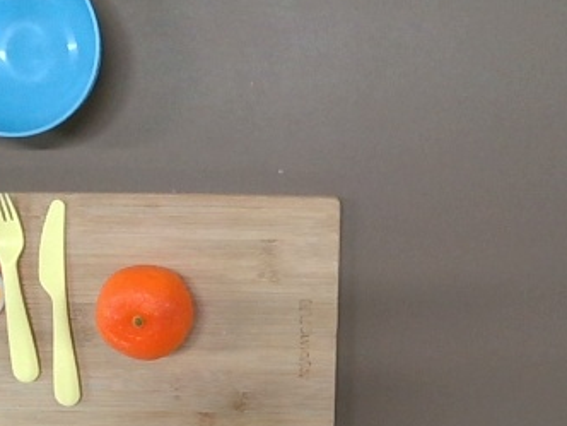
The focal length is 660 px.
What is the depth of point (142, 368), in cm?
56.5
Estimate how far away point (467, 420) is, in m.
0.582
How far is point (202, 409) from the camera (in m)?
0.572
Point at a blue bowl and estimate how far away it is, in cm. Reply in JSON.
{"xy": [7, 29], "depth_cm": 51.2}
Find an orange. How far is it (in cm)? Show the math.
Pixel: (144, 303)
Opposite edges: (96, 312), (193, 312)
Span in pixels = 193 − 96 = 97 px
Physical span ≈ 7.4 cm
Distance = focal length × physical span / span in pixels = 660 × 7.4 / 97 = 50.4 cm
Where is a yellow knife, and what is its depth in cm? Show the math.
Pixel: (52, 243)
Opposite edges: (49, 208), (66, 404)
Span in pixels = √((66 − 49)² + (404 − 208)²) = 197 px
Physical span ≈ 16.7 cm
Distance = focal length × physical span / span in pixels = 660 × 16.7 / 197 = 55.9 cm
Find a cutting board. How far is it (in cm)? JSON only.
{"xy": [241, 401], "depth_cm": 57.0}
